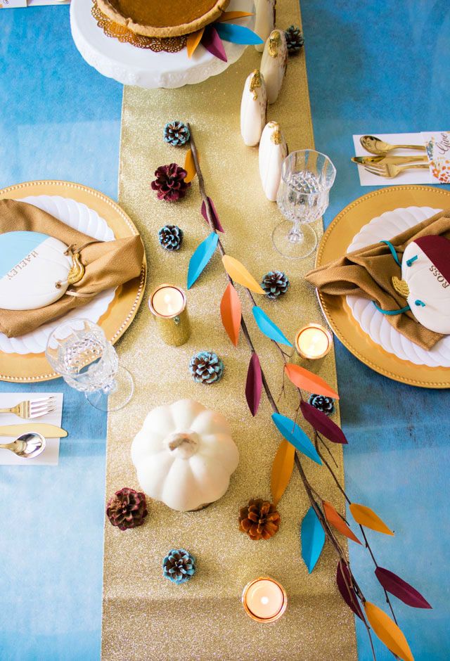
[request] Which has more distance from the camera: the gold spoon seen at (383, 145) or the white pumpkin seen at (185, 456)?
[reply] The gold spoon.
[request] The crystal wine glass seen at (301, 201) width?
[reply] 7.9 cm.
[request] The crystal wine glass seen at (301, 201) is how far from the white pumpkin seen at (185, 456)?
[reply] 42.9 cm.
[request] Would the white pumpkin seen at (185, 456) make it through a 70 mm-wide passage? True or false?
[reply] False.
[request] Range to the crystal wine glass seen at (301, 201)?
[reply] 118.3 cm.
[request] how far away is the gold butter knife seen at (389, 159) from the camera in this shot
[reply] 135.5 cm.
